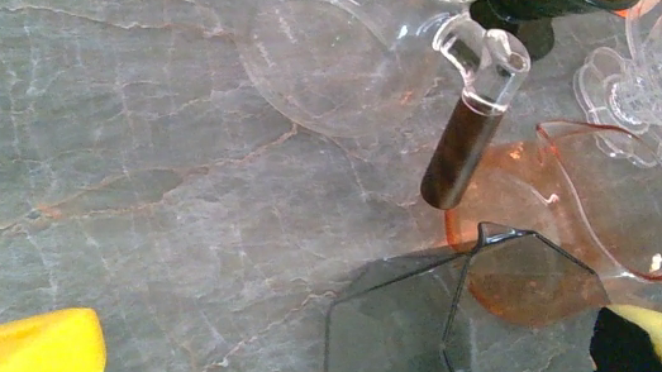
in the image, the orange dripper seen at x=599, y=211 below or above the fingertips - above
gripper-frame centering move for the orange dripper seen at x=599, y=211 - right by 0.12 metres, down by 0.06 metres
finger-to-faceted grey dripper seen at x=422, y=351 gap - 0.08 metres
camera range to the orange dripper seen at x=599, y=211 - 0.24 metres
